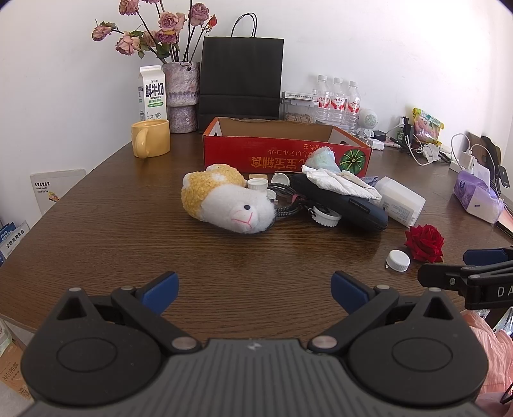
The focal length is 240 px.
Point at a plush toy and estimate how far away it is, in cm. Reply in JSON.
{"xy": [216, 197], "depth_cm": 25.9}
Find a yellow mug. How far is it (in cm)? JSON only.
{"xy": [150, 135], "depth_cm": 48.0}
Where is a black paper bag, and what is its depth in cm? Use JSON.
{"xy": [241, 70], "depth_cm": 63.6}
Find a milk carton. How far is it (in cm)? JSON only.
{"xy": [152, 77], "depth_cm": 57.1}
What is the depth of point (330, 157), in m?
0.364
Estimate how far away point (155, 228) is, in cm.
28.0
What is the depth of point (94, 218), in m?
0.288
